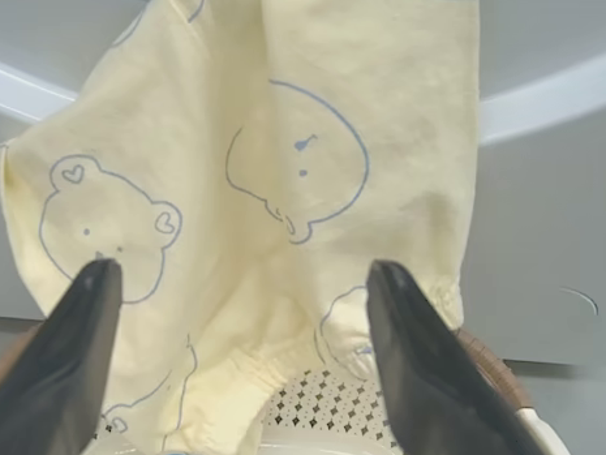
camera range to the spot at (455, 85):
26 centimetres
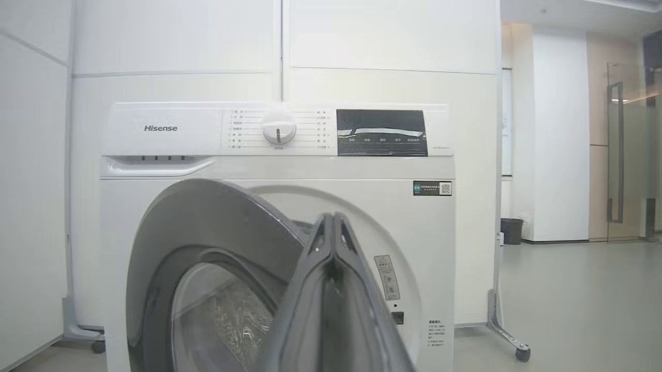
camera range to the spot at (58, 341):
102 centimetres
